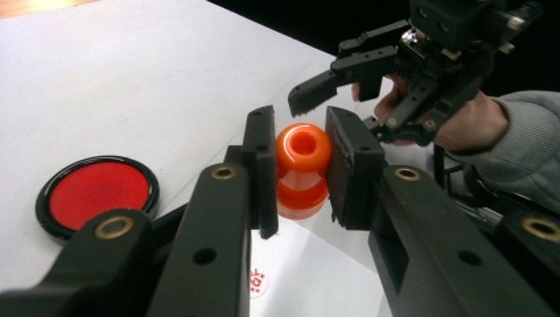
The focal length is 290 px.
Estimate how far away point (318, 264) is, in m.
0.201
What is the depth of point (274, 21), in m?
0.577
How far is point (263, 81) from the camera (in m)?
0.361
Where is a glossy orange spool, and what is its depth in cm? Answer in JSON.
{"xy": [304, 148], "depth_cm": 10.5}
